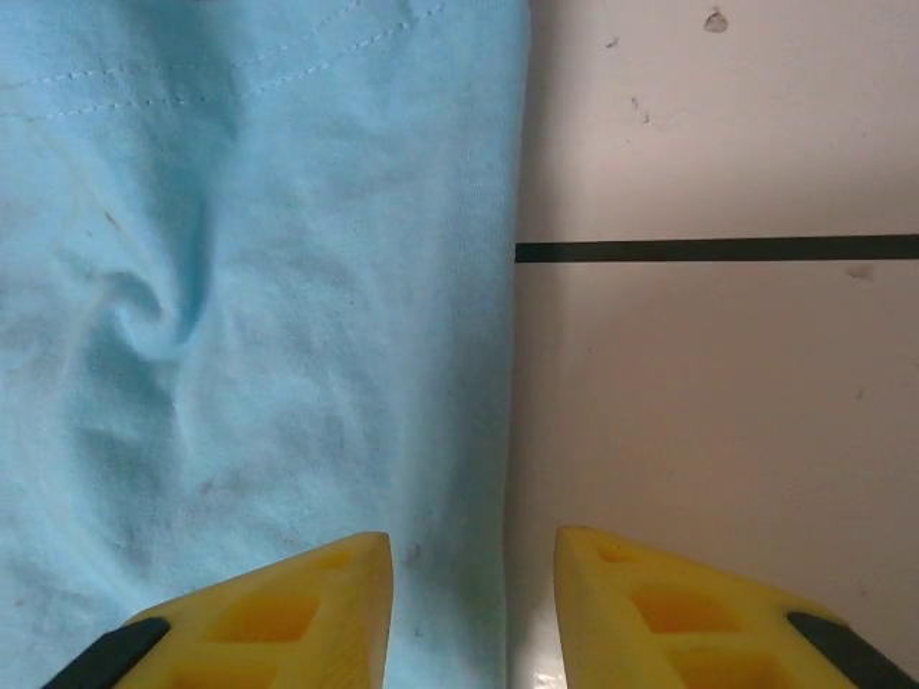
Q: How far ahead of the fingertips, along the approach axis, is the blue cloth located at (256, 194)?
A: Something like 72 mm.
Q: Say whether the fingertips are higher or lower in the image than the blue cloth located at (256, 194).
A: The fingertips are lower in the image.
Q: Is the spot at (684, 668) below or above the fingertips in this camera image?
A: The spot at (684, 668) appears below the fingertips in the camera image.
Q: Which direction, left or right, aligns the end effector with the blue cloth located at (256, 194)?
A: Going by the photo, left.
